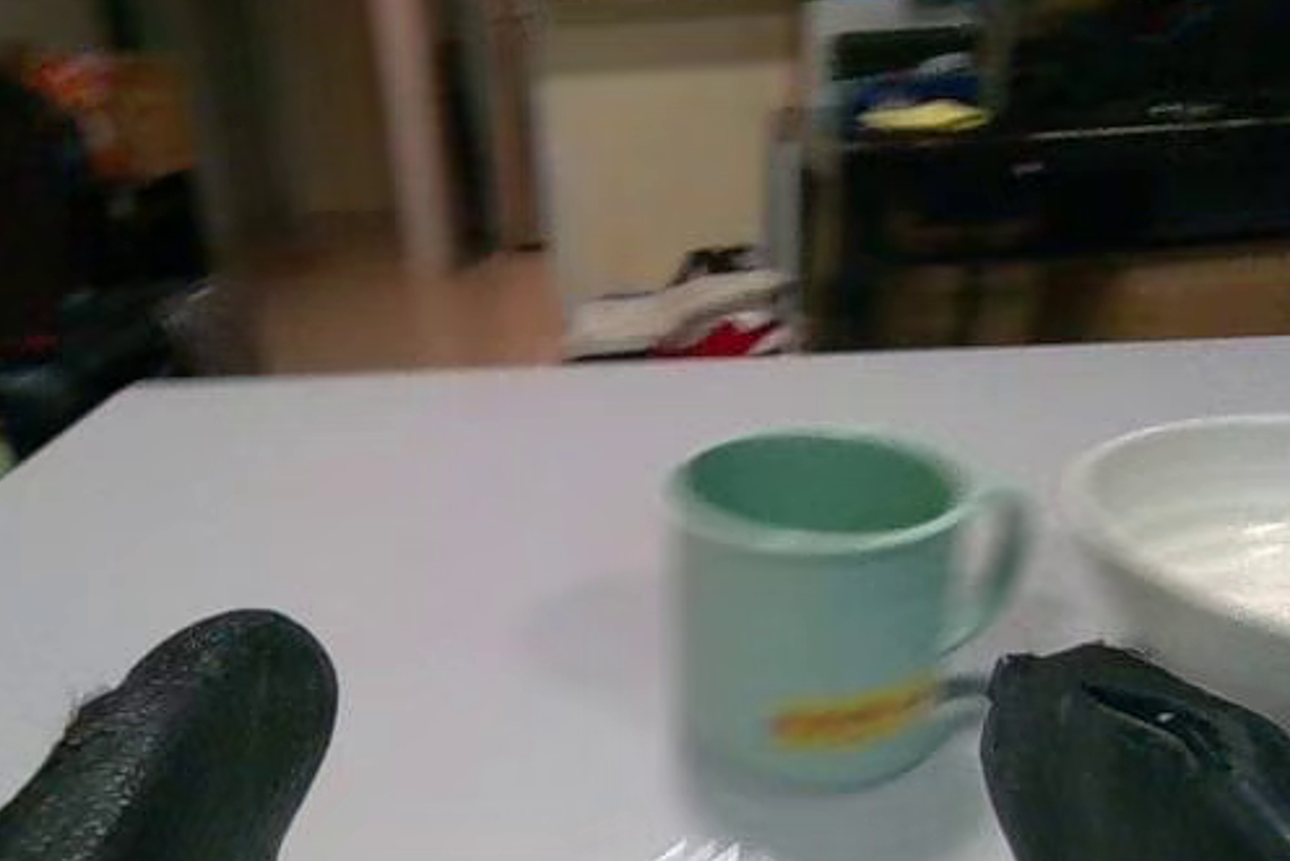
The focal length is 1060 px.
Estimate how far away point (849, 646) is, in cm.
26.9
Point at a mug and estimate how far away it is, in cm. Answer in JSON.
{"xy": [825, 591], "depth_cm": 26.0}
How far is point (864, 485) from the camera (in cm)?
31.4
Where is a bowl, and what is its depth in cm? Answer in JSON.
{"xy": [1234, 534], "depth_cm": 35.7}
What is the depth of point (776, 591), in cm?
26.4
